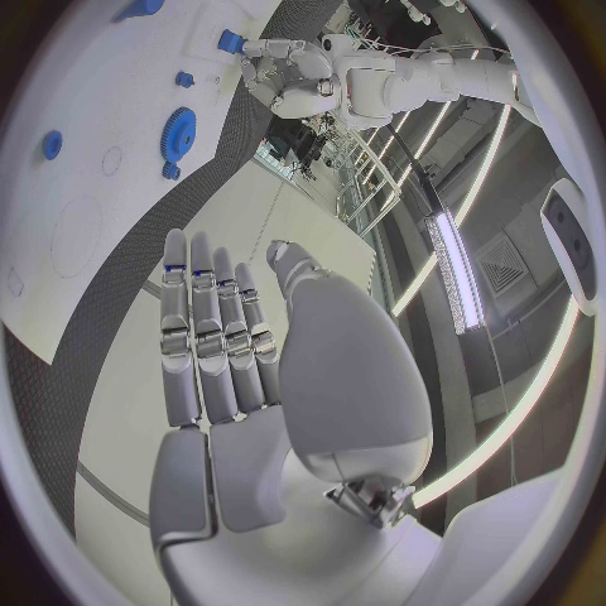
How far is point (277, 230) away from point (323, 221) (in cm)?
31.7

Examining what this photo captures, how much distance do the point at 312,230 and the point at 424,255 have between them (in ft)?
5.284

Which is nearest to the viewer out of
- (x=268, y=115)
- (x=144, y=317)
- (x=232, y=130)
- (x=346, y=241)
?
(x=232, y=130)

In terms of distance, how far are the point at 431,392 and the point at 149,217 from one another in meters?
2.194

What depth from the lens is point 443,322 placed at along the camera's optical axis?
4.649 feet

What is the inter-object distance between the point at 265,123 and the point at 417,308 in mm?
2071

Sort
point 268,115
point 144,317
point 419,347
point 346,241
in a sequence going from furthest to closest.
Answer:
point 419,347, point 346,241, point 144,317, point 268,115

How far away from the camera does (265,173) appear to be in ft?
3.016

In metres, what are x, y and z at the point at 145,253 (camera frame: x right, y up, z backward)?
(-0.250, 0.064, -0.212)

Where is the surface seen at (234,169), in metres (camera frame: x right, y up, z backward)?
(-0.204, 0.343, -0.469)

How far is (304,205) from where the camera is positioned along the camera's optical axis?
3.334 ft

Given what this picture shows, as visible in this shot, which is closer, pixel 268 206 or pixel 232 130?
pixel 232 130

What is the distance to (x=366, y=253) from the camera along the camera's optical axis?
3.993 ft

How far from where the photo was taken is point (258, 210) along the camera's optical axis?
941mm

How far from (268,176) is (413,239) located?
195.1cm

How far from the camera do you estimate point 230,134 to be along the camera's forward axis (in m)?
0.285

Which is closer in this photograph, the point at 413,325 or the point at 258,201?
the point at 258,201

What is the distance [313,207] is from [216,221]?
0.603 m

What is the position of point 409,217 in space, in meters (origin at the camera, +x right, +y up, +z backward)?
(1.561, 0.932, -1.958)

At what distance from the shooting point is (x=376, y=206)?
7.491 feet

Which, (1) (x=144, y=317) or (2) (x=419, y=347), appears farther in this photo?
(2) (x=419, y=347)

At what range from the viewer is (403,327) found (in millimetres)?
1829

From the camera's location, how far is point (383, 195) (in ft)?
7.324
